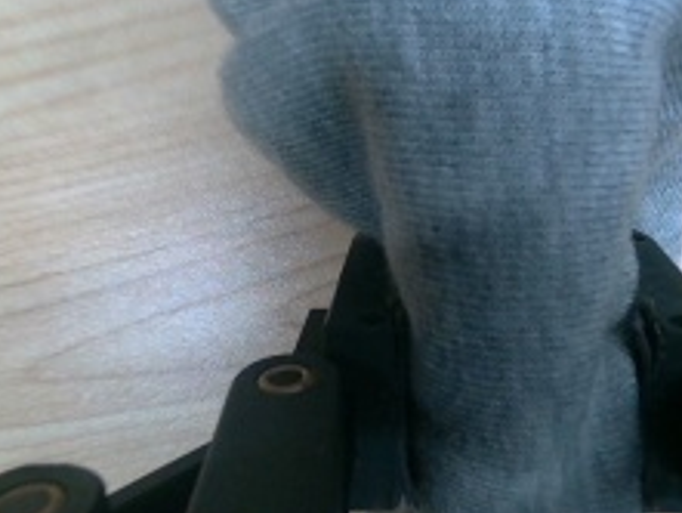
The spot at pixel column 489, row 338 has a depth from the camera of 76 millimetres.
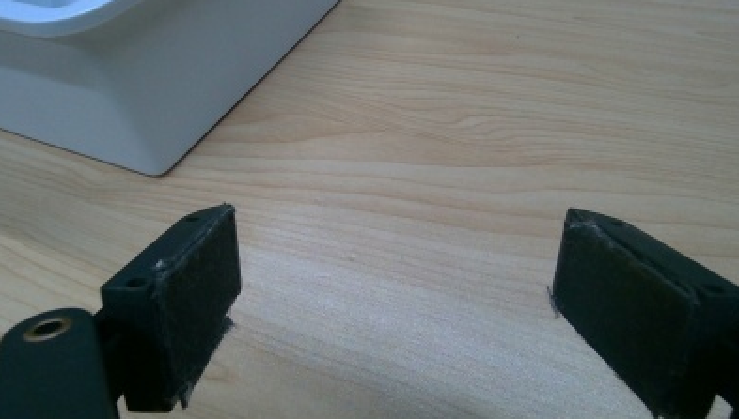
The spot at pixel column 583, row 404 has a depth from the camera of 126 millimetres.
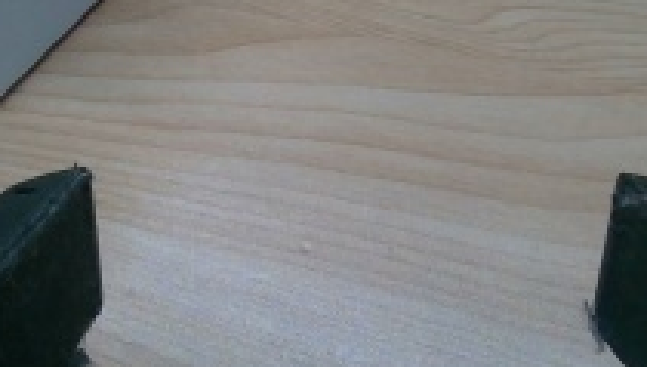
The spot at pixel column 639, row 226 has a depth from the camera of 88 millimetres.
